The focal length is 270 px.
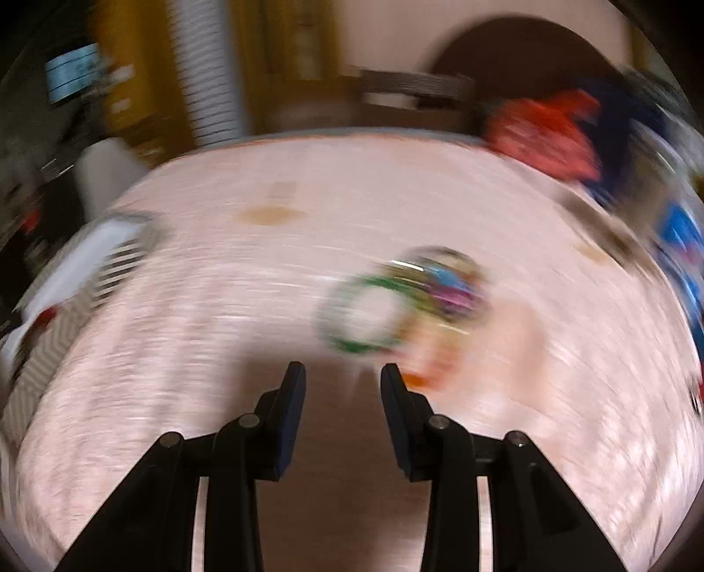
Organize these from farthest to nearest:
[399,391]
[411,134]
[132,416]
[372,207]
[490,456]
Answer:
[411,134]
[372,207]
[132,416]
[399,391]
[490,456]

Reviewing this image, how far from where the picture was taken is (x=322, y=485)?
0.111 meters

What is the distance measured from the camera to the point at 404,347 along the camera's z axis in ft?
0.528

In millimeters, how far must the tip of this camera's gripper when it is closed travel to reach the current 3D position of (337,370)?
26

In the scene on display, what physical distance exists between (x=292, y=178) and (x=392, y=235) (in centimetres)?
19.0

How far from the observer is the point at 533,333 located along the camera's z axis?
0.505 feet

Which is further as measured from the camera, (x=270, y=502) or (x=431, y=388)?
(x=431, y=388)

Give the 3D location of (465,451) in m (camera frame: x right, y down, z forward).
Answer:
(0.035, 0.042, 0.060)

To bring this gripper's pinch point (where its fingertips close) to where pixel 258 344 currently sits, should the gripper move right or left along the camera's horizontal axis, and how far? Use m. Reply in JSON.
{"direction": "left", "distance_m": 0.055}

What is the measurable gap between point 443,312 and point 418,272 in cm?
4.2

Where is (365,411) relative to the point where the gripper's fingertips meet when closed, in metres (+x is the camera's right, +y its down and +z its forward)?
(0.013, 0.023, 0.007)

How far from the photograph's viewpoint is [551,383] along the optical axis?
128 millimetres

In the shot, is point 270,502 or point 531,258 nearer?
point 270,502

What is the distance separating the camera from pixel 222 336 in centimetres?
17.6

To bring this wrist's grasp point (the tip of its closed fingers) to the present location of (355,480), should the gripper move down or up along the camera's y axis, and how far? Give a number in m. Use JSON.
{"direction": "down", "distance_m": 0.052}

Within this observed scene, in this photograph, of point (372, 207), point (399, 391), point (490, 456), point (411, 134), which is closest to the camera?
point (490, 456)

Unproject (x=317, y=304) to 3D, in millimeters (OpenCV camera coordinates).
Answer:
(-16, 2, 190)

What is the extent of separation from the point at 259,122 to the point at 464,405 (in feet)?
3.985

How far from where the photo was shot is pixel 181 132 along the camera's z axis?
911 millimetres

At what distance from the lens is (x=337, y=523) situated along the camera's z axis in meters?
0.097

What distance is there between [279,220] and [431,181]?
0.201 meters

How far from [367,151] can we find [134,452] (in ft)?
1.584

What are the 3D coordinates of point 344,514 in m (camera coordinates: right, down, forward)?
(0.003, 0.103, 0.100)

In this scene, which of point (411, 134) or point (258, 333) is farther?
point (411, 134)

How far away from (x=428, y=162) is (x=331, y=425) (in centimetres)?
38.4

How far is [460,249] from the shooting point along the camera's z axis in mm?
218

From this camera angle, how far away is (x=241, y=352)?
0.548 feet
